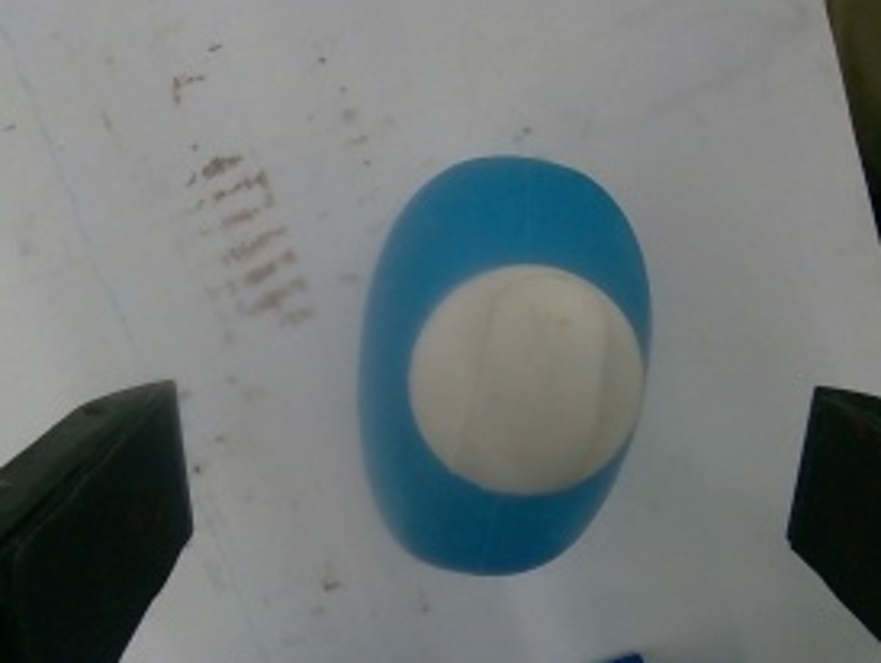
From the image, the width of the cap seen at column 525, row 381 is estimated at 3.2 cm.
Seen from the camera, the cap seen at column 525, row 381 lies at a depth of 9.2 cm.
